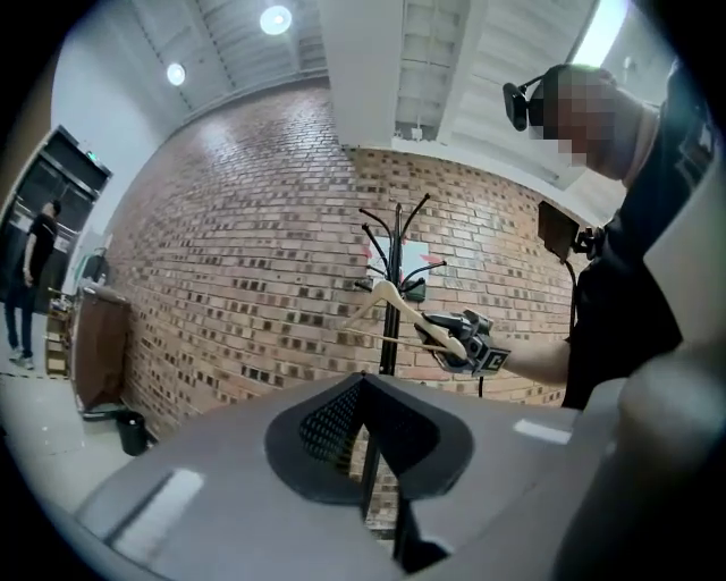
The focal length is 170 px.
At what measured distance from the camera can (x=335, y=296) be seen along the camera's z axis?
0.773 m

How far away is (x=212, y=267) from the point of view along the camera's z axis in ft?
2.717

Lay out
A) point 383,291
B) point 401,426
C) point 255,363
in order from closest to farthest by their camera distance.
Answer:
point 401,426 → point 383,291 → point 255,363

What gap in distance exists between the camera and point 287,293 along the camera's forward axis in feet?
2.562

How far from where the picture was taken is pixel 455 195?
3.034ft

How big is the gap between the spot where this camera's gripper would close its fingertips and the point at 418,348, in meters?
0.676

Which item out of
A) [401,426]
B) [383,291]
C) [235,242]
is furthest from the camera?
[235,242]

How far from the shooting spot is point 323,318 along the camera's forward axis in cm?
74.9

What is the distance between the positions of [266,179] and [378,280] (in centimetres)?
107.6

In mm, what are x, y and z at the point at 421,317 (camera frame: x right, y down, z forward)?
(120, 54, 335)

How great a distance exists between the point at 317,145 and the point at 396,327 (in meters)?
1.436

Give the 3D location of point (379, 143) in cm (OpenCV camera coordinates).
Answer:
(12.7, -108.4, 102.9)

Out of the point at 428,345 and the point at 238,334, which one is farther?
the point at 238,334

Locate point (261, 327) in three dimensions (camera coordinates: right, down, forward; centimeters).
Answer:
(-48.0, 17.5, 74.0)

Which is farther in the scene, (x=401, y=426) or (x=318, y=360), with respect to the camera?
(x=318, y=360)

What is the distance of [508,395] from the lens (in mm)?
634

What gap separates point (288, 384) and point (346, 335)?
34.6cm

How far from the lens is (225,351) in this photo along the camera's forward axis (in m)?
0.707

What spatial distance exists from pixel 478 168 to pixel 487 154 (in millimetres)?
330

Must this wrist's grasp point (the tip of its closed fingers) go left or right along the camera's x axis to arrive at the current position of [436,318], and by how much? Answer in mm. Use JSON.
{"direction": "right", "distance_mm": 134}

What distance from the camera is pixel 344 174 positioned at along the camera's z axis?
3.199ft

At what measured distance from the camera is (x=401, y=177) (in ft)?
3.155

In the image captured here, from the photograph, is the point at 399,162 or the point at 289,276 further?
the point at 399,162

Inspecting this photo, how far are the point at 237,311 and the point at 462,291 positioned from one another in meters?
1.131

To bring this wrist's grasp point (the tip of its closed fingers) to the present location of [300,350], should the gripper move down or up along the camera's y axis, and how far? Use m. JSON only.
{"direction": "down", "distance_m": 0.211}

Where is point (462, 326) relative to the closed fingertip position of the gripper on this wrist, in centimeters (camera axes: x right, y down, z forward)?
(18.8, 1.7, 19.6)

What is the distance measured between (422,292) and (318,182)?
91.3 cm
